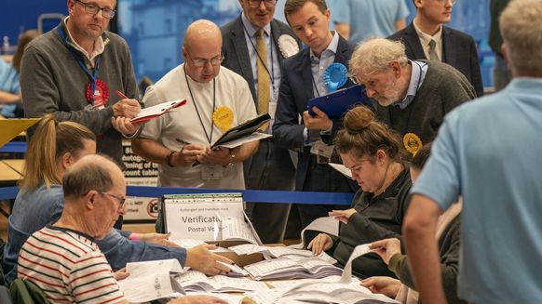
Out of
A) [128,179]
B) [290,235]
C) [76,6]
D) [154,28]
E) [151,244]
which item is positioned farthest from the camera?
[154,28]

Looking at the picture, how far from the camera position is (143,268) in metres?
3.61

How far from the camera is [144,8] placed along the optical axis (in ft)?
32.9

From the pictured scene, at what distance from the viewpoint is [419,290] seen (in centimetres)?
257

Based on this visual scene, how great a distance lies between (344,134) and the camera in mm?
4197

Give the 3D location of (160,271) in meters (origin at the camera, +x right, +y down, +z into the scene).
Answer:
(-0.39, 0.43, 3.56)

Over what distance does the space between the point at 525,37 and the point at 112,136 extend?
9.82ft

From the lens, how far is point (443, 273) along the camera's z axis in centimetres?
328

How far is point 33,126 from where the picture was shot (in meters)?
4.73

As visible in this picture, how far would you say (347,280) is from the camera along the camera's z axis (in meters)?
3.76

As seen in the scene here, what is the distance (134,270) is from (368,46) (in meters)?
1.51

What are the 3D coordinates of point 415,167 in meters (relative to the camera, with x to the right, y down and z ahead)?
(0.51, 0.06, 3.53)

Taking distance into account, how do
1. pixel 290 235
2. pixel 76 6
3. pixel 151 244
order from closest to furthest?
pixel 151 244 → pixel 76 6 → pixel 290 235

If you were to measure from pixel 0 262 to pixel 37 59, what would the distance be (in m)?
1.21

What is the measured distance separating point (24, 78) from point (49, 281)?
1.87 meters

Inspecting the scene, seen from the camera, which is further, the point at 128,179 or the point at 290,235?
the point at 128,179

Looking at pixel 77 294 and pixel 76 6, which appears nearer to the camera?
pixel 77 294

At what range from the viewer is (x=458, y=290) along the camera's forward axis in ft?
8.63

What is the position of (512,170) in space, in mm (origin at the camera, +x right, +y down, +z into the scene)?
(582, 45, 2434)

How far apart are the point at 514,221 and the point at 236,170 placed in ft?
9.05

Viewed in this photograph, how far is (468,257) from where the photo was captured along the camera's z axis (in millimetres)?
2541

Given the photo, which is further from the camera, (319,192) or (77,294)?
(319,192)

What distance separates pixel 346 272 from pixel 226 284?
1.50 feet
